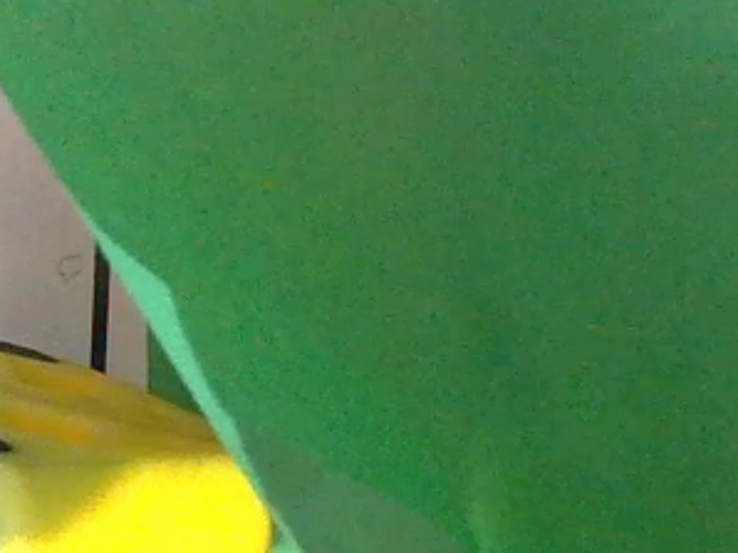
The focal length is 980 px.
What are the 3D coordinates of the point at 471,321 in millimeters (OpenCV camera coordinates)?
(12, 5, 113)

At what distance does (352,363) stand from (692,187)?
48mm

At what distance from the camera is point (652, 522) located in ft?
0.316

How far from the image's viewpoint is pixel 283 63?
0.131 metres

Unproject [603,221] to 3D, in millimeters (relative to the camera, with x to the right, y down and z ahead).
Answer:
(25, -6, 103)

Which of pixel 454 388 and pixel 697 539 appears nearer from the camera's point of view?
pixel 697 539

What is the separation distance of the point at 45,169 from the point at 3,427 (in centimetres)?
7.2

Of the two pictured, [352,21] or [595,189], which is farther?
[352,21]

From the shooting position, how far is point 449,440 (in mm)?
113

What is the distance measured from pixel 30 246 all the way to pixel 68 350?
0.020 m

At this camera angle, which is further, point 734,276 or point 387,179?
point 387,179

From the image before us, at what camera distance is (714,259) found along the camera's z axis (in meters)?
0.095

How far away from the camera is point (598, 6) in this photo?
10.6 centimetres

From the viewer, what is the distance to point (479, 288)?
0.112 m

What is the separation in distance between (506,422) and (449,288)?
0.017 meters

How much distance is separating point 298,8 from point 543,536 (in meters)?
0.073

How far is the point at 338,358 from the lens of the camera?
124mm

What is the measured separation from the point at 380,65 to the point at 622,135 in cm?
3.4

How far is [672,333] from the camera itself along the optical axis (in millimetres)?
97

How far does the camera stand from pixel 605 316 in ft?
0.334

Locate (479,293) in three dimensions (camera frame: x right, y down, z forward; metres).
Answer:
(0.013, 0.002, 0.112)
